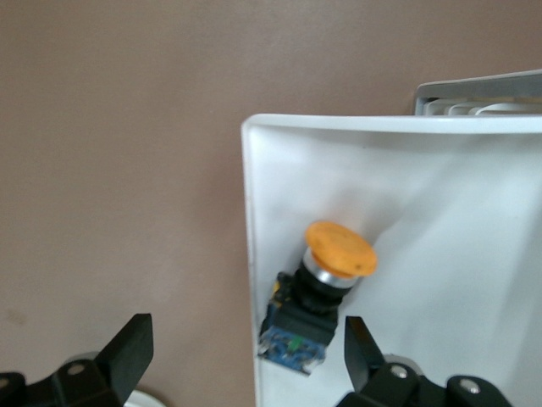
Query: How long is the yellow-capped button seen at (341, 252) in reality?
A: 2.2 cm
B: 3.7 cm
Result: B
